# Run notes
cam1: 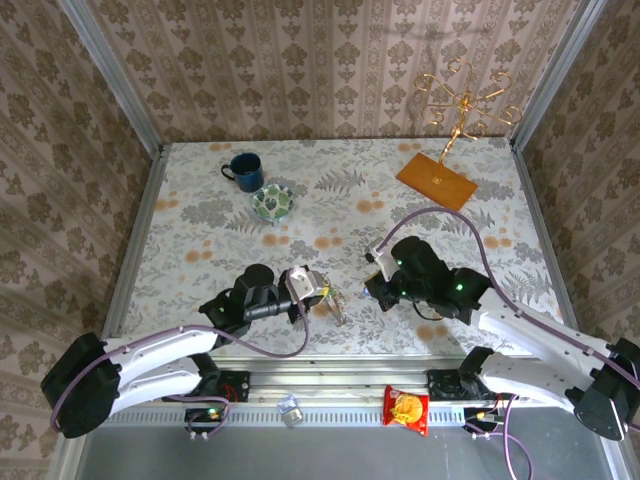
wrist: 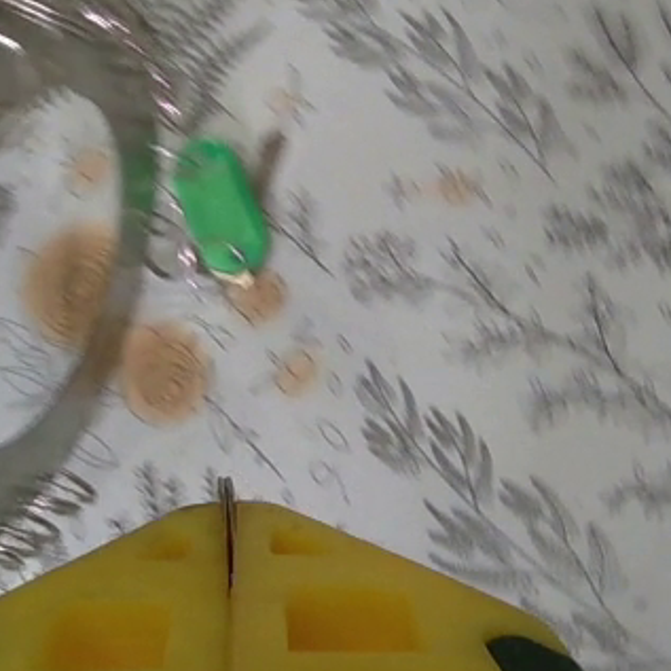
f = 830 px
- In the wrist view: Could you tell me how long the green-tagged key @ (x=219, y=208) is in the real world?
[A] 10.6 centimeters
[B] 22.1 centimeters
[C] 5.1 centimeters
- [C] 5.1 centimeters
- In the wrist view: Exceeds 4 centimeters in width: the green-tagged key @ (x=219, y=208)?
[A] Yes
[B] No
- [B] No
